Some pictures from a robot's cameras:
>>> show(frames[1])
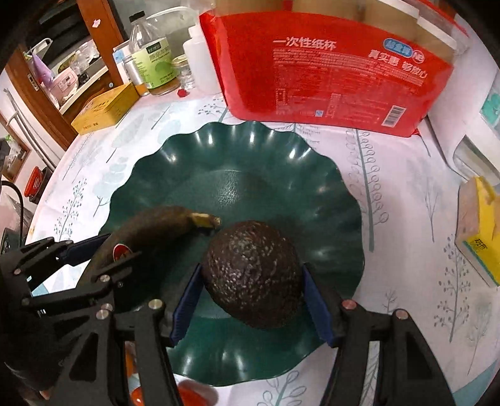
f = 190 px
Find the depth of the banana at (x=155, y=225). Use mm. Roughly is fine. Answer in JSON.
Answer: {"answer_mm": 137}
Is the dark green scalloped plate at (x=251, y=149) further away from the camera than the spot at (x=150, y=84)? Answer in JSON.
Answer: {"answer": false}
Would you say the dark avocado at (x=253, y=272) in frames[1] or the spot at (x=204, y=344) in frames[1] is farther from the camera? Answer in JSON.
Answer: {"answer": "spot at (x=204, y=344) in frames[1]"}
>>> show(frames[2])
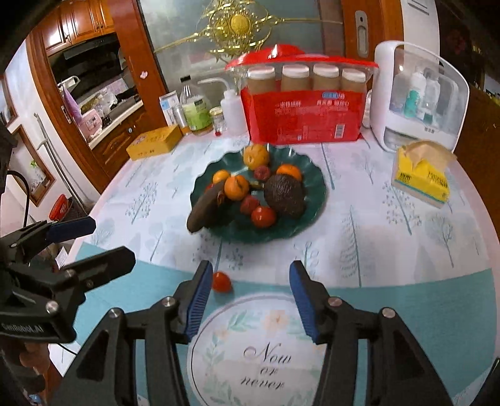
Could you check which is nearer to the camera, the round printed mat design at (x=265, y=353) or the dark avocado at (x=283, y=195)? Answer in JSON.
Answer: {"answer": "round printed mat design"}
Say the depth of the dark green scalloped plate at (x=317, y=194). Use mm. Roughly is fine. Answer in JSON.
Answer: {"answer_mm": 298}
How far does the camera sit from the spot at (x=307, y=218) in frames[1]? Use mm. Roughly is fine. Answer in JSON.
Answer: {"answer_mm": 153}
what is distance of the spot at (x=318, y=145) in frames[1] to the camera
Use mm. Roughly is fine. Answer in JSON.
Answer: {"answer_mm": 204}
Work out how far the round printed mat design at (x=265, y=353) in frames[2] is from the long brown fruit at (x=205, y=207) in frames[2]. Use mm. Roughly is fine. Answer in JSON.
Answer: {"answer_mm": 219}
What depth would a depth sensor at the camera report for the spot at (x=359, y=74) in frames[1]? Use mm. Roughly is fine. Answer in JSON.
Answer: {"answer_mm": 135}
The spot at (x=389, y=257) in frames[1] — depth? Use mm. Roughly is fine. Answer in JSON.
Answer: {"answer_mm": 137}
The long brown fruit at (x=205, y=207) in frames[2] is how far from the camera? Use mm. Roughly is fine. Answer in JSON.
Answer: {"answer_mm": 280}
